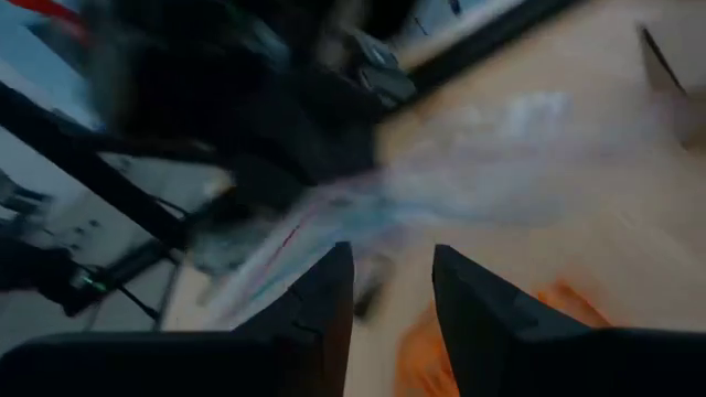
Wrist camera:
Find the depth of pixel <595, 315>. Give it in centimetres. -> 21.3cm
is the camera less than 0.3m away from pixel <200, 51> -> yes
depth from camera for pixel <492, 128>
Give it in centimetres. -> 37.7cm
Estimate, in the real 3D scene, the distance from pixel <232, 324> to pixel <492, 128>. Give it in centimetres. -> 35.3cm
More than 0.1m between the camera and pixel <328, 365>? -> no
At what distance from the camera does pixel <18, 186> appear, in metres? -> 3.244m
